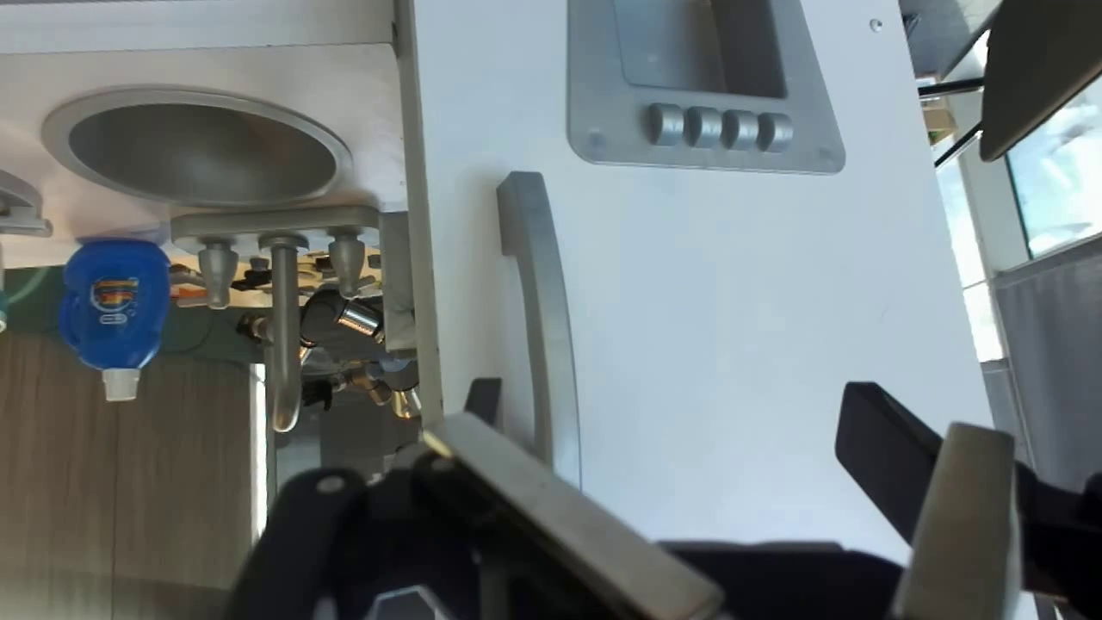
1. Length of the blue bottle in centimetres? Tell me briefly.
It measures roughly 11.4 cm.
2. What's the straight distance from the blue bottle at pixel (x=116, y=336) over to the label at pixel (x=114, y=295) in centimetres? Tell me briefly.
Best guess: 3.2 cm.
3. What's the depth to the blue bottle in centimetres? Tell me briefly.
The depth is 48.9 cm.
